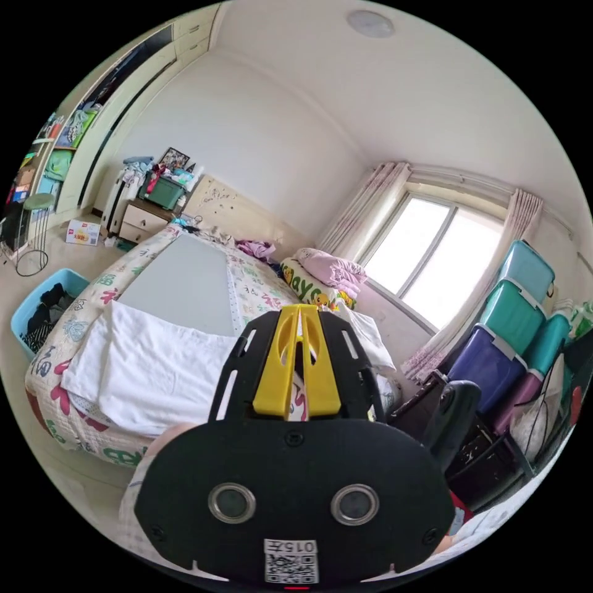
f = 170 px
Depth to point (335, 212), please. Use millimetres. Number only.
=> 2654
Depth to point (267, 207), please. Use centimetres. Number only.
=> 218.3
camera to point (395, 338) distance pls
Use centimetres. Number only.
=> 146.6
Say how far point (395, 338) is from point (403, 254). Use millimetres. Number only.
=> 1079
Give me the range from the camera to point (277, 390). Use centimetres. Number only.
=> 6.7
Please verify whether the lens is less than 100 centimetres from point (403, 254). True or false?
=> False.
